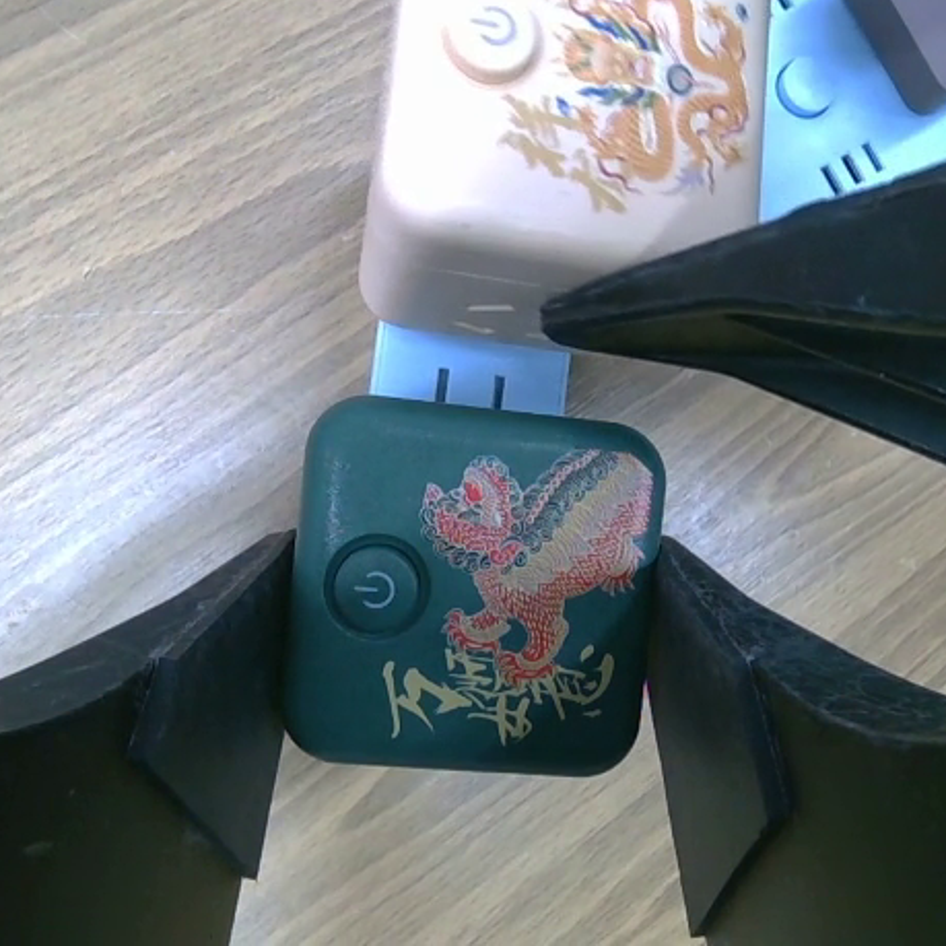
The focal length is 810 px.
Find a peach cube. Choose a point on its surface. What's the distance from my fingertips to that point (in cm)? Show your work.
Where the fingertips would meet: pixel (472, 551), depth ≈ 14.9 cm
Peach cube: pixel (582, 143), depth ≈ 11.2 cm
Ahead = object depth - fingertip depth = 11.2 - 14.9 = -3.7 cm
Right of the fingertips ≈ 1.7 cm
Down from the fingertips ≈ -6.1 cm
Distance = √(ahead² + right² + down²) = √((-3.7)² + 1.7² + (-6.1)²) = 7.3 cm
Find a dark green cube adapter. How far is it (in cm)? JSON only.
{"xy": [475, 586], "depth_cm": 12.0}
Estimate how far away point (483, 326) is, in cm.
13.9
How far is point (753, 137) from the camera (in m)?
0.118
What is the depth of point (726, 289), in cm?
9.8
